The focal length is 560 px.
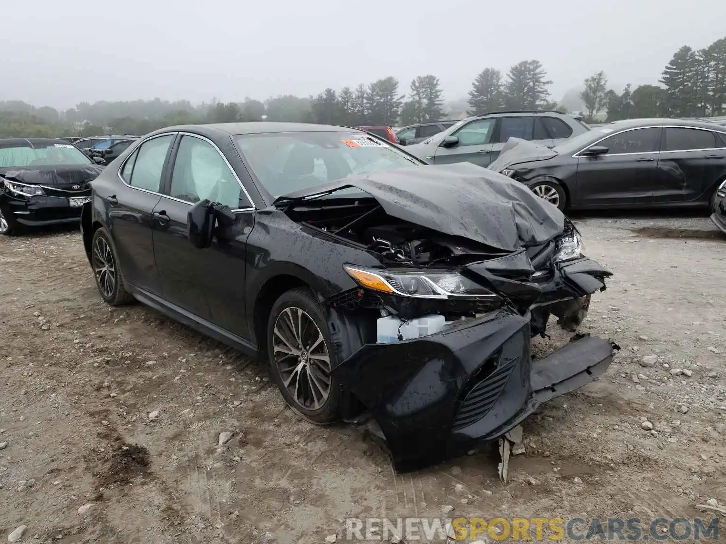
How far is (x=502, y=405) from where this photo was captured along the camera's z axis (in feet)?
8.28

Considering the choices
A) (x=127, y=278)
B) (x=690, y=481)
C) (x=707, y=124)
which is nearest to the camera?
(x=690, y=481)

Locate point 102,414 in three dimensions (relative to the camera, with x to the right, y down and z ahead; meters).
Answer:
(-1.62, 0.88, 3.42)

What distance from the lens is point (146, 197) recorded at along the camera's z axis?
14.3 ft

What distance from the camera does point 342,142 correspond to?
418 centimetres

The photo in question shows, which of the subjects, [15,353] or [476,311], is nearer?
[476,311]

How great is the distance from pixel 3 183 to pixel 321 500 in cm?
938

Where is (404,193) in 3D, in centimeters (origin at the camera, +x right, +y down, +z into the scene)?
(22, -43, 303)

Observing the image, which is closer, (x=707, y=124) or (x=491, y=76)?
(x=707, y=124)

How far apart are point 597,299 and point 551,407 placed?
6.60ft

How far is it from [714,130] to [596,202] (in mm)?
1902

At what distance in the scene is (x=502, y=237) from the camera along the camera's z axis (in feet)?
9.65

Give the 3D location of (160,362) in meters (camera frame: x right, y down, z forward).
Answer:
(-1.52, 0.68, 4.14)

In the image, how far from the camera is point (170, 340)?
455 centimetres

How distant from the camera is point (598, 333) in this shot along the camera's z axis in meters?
4.19

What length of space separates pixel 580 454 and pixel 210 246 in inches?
97.0

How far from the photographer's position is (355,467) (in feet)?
9.03

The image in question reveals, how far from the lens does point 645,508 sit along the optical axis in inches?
93.2

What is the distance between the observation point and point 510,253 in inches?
113

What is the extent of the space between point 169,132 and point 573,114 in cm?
1001

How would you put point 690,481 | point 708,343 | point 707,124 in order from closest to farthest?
point 690,481
point 708,343
point 707,124

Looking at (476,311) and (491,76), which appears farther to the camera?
(491,76)

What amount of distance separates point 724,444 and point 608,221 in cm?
634
